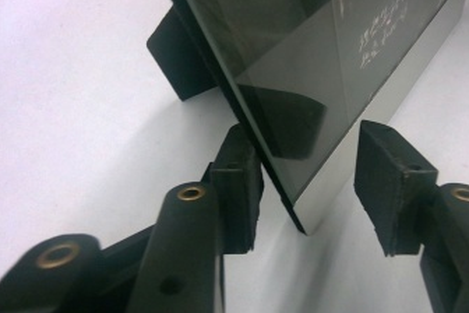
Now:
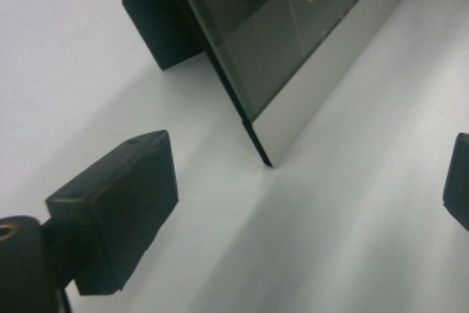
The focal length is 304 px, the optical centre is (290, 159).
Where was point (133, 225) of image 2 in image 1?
on the gripper
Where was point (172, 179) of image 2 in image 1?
on the gripper
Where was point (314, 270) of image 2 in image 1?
out of view
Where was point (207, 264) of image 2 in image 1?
out of view
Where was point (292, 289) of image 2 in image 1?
out of view
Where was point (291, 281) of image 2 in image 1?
out of view
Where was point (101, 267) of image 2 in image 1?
on the gripper
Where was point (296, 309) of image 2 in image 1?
out of view
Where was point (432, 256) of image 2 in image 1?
out of view
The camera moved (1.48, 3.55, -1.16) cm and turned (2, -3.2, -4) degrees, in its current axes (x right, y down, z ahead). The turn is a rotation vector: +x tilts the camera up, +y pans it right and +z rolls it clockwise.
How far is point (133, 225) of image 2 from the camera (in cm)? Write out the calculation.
In image 1: it moves with the camera, so can't triangulate
Depth ≈ 7.2 cm
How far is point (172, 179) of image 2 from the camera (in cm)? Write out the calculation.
In image 1: it moves with the camera, so can't triangulate
Depth ≈ 8.9 cm
